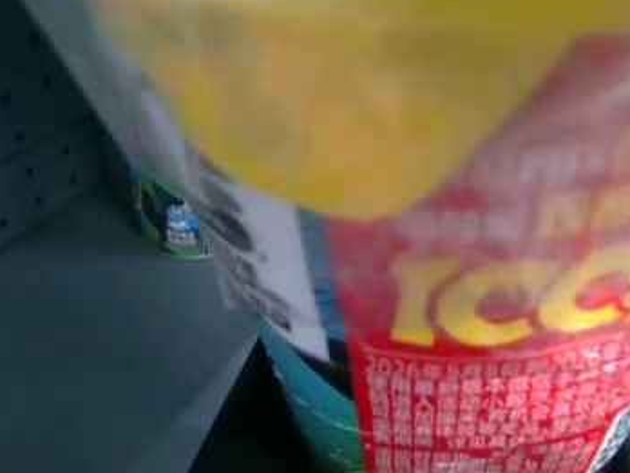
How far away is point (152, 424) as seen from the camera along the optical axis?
0.968 feet

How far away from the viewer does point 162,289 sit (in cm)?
35.2

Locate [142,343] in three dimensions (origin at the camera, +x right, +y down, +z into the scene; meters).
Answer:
(-0.089, 0.057, 0.325)

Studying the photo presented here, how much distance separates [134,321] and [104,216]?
8.0cm

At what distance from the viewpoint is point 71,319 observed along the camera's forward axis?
32.8cm

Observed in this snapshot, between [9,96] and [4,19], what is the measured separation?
0.037 meters

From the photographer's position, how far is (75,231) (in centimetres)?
37.0

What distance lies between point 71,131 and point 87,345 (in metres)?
0.120

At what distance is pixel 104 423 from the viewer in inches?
11.49

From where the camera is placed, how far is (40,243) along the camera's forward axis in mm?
359

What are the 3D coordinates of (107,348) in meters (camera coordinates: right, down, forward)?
(-0.105, 0.058, 0.320)

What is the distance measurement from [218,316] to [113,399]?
71 mm

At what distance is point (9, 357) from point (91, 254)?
74 millimetres

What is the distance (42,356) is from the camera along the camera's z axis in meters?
0.311

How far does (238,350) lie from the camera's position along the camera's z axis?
1.091 ft

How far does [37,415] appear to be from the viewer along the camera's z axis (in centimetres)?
29.0

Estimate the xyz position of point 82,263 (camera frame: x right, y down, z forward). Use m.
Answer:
(-0.129, 0.016, 0.354)
